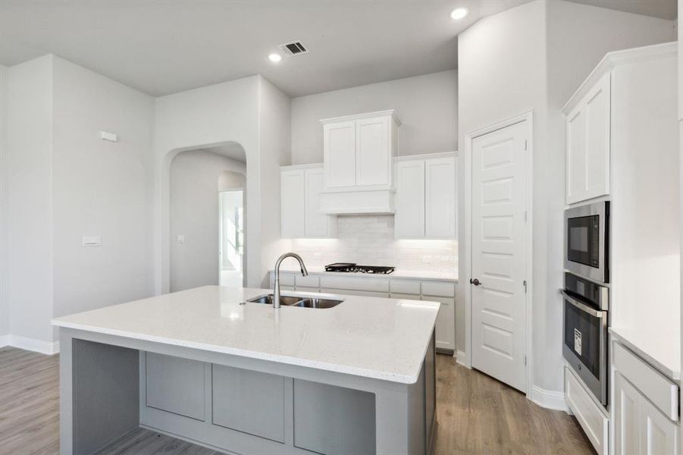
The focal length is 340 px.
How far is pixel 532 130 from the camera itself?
8.90 ft

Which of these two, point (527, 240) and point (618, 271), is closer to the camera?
point (618, 271)

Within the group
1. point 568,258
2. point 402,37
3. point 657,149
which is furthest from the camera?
point 402,37

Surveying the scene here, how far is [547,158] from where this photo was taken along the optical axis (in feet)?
8.73

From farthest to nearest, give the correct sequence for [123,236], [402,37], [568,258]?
[123,236] > [402,37] > [568,258]

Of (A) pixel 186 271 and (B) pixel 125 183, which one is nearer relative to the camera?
(B) pixel 125 183

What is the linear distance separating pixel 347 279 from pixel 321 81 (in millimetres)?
2641

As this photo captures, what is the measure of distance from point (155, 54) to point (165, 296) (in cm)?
281

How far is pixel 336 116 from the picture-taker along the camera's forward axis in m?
4.86

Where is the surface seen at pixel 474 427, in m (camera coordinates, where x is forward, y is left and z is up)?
(2.35, -0.93, -1.39)

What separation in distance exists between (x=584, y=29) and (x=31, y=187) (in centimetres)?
564

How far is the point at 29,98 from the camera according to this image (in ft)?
12.6

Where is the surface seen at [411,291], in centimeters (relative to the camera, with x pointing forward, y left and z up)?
(379, -79, -72)

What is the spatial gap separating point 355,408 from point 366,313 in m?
0.51

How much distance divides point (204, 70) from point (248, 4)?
148cm

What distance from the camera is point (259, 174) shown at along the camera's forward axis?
427 centimetres

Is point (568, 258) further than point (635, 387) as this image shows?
Yes

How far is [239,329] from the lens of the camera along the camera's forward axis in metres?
1.71

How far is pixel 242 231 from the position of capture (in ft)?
22.7

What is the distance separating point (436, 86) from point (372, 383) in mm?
4024

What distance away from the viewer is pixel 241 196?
6867 mm

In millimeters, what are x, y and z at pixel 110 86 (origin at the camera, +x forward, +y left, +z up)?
(4324, 2954, 1796)

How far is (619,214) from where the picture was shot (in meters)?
1.83
